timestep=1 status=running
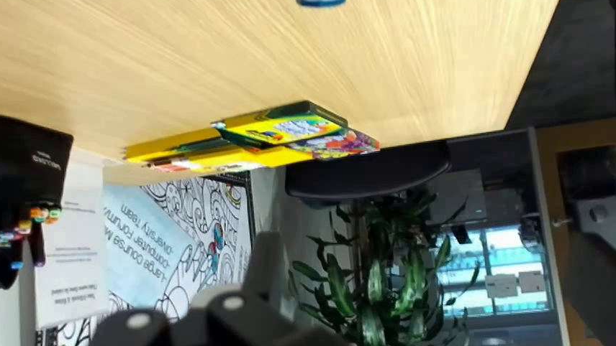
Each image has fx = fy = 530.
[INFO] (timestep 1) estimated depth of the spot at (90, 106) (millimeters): 665
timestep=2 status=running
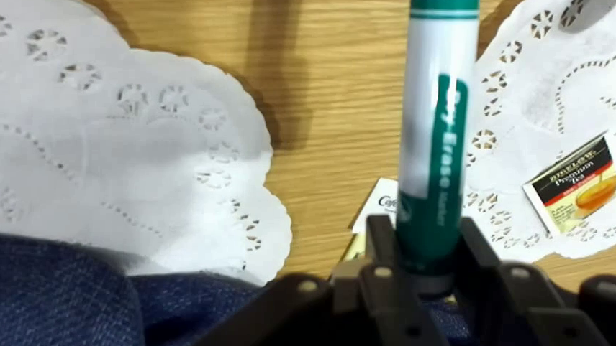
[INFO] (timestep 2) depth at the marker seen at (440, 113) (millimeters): 134
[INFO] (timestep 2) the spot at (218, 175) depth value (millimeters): 237
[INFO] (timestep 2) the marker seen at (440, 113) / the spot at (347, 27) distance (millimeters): 91
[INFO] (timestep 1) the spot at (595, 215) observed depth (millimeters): 4364
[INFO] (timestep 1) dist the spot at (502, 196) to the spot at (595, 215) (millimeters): 762
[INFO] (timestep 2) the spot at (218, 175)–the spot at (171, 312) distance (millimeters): 77
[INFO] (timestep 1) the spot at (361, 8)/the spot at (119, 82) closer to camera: spot at (361, 8)
